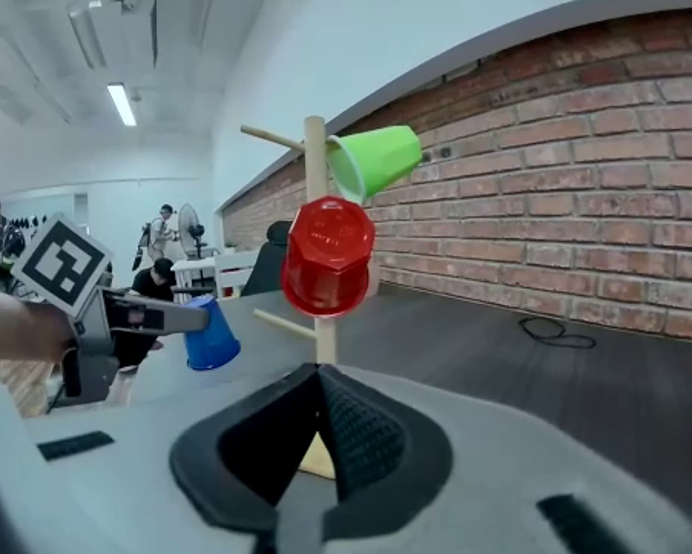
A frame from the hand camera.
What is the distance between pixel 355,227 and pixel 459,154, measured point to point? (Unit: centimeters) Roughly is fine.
It comes to 67 cm.
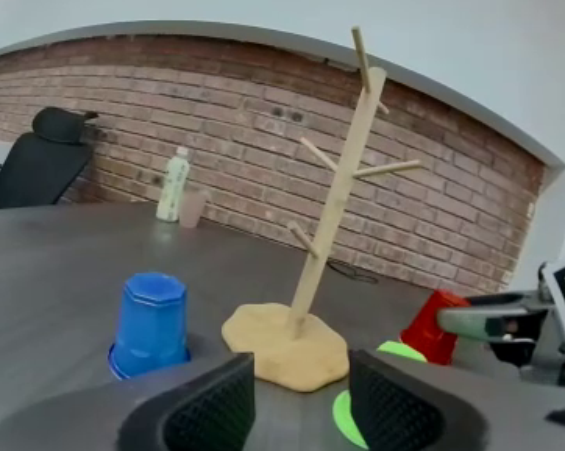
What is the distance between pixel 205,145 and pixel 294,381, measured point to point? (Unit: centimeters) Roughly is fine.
It comes to 83 cm.
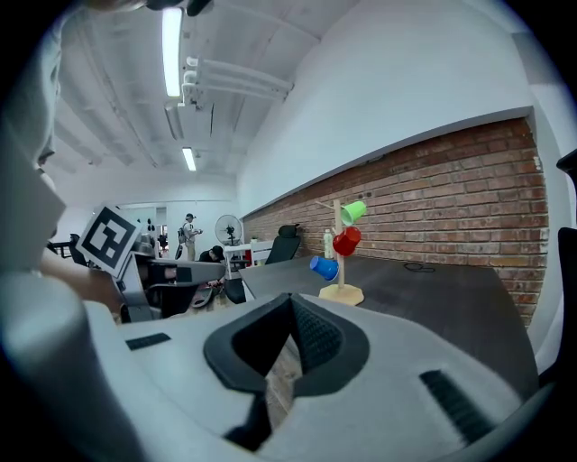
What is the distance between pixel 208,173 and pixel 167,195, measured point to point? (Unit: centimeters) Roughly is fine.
It comes to 168 cm.
